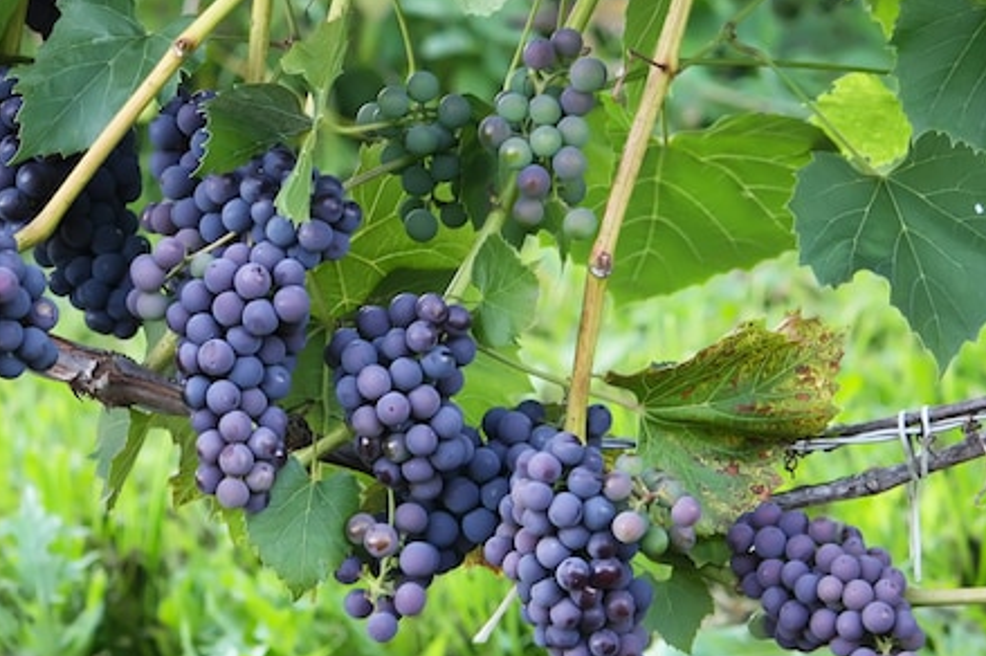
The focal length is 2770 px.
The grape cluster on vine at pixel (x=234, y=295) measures 0.10 m across.
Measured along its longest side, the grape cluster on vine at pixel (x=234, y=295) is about 0.19 m.
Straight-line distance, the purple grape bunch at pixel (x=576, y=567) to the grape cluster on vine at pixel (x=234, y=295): 0.20 m.
